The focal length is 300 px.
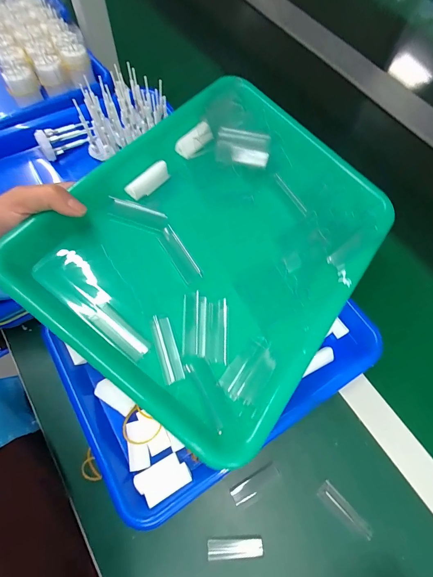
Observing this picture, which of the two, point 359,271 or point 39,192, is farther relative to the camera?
point 359,271

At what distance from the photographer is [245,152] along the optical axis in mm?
316

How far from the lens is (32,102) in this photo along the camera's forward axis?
0.432 metres

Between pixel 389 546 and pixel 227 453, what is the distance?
9.36 inches

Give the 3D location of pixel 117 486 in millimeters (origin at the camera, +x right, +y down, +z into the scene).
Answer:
(-97, 194, 296)

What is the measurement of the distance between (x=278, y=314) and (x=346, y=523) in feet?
0.768

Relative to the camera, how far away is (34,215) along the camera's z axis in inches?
9.54

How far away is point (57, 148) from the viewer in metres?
0.411

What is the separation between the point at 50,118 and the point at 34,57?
4.59 inches

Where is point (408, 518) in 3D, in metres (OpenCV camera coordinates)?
(0.197, 0.236, 0.310)

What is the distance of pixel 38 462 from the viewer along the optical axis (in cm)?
27.5

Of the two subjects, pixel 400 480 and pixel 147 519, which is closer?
pixel 147 519

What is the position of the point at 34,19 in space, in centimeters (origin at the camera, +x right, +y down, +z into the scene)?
(-28.9, -42.8, 47.9)

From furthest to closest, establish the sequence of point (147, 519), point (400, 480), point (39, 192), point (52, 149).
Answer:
point (52, 149), point (400, 480), point (147, 519), point (39, 192)

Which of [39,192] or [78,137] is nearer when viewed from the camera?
[39,192]

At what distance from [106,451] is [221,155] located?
12.97 inches

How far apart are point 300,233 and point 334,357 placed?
16.3cm

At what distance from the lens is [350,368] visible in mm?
345

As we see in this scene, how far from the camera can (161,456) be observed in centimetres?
31.2

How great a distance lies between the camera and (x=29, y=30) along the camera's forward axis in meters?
0.463

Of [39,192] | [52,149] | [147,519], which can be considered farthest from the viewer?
[52,149]

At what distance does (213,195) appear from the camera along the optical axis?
0.314 meters

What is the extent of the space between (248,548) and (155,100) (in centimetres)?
51.4
